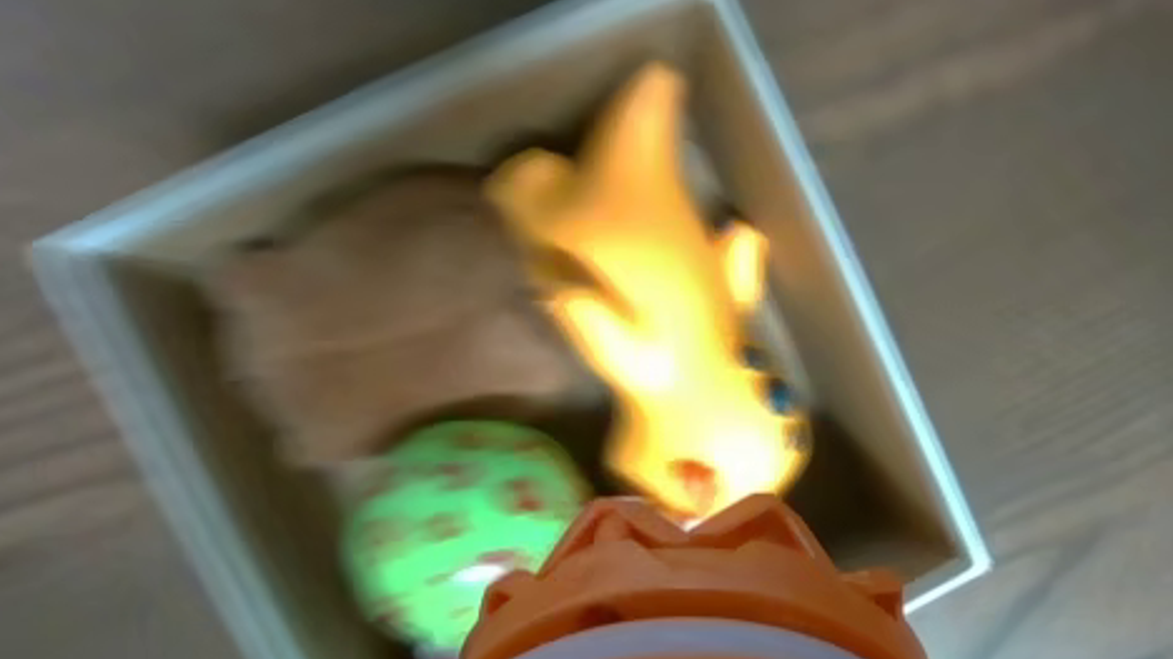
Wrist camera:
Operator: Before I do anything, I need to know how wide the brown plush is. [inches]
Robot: ~3.5 in.
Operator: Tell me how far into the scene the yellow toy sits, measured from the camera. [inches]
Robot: ~9.7 in.
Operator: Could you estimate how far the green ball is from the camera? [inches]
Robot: ~8.5 in.
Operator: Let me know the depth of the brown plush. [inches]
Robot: ~9.0 in.
